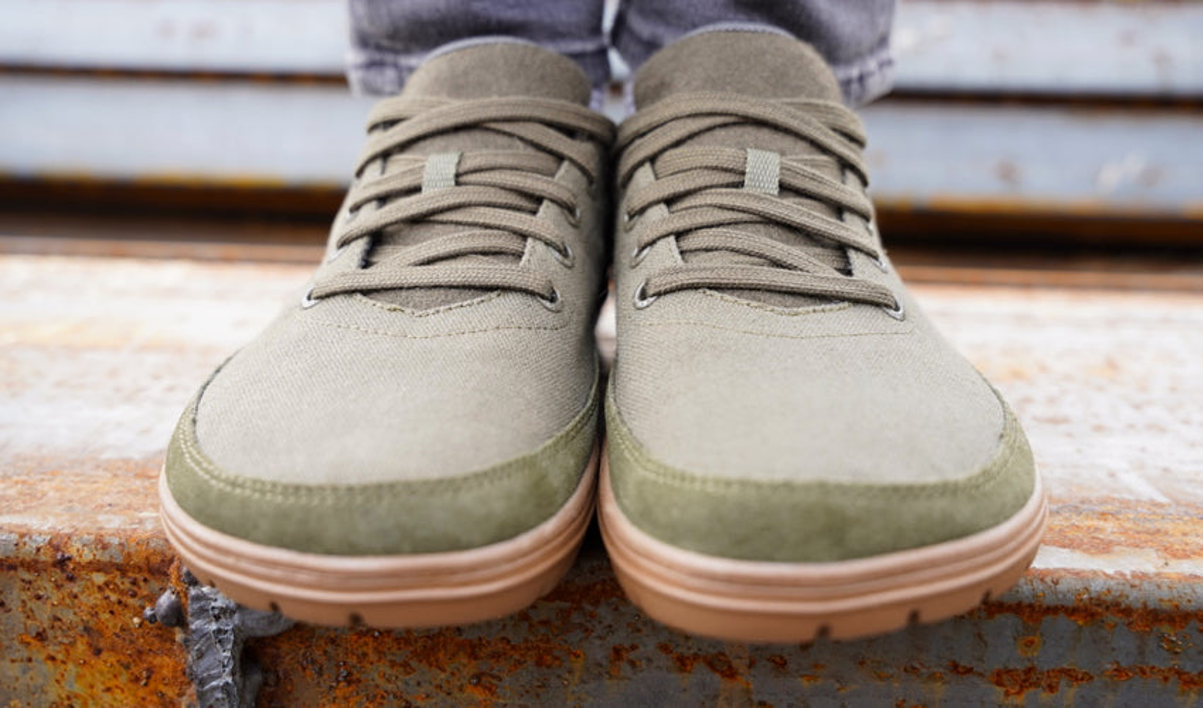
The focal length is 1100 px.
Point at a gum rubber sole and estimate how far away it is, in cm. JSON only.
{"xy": [818, 586], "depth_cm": 23.5}
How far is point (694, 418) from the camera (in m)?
0.259
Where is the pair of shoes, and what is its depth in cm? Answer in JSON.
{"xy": [698, 400], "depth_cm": 26.3}
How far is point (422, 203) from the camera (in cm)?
32.1
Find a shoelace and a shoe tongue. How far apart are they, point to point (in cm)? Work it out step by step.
Shoelace: pixel (467, 193), depth ≈ 32.4 cm
Shoe tongue: pixel (753, 81), depth ≈ 33.8 cm
Offset in the image plane ≈ 9.3 cm
Depth offset = 33.8 - 32.4 = 1.4 cm
Distance = √(offset in the image plane² + depth offset²) = √(9.3² + 1.4²) = 9.4 cm
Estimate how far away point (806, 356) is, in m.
0.272
